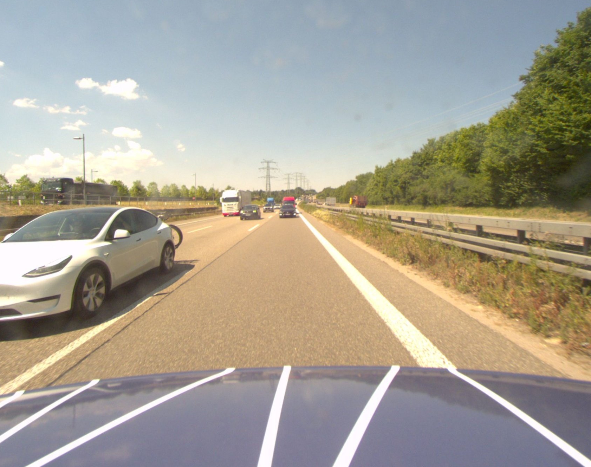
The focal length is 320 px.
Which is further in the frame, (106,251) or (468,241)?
(468,241)

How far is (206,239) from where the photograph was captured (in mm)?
16103

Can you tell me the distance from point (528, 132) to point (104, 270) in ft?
127

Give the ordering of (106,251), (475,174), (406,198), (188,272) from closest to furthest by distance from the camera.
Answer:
1. (106,251)
2. (188,272)
3. (475,174)
4. (406,198)

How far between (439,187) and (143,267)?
194 ft

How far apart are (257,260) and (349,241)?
556 centimetres

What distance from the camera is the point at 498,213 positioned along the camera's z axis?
3998cm

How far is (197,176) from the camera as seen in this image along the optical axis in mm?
62259

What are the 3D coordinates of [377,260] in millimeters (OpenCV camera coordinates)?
(2350, 750, 9398)

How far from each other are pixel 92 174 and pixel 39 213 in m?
35.1

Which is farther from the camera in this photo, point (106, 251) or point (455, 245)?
point (455, 245)

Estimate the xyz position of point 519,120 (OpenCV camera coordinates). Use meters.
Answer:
(26.33, -13.45, 37.44)

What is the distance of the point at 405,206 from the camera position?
7273 centimetres

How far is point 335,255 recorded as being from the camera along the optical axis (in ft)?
33.2

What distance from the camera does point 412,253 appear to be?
29.8ft

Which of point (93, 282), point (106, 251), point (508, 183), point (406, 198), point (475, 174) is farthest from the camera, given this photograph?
point (406, 198)

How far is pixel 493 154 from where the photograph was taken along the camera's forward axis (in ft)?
127

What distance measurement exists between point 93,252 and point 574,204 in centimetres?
3854

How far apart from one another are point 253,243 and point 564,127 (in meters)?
29.1

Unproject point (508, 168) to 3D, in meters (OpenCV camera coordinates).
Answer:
(24.84, -7.68, 37.65)

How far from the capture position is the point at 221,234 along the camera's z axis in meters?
18.5

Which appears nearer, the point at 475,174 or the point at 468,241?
the point at 468,241

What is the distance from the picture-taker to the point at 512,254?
18.9ft
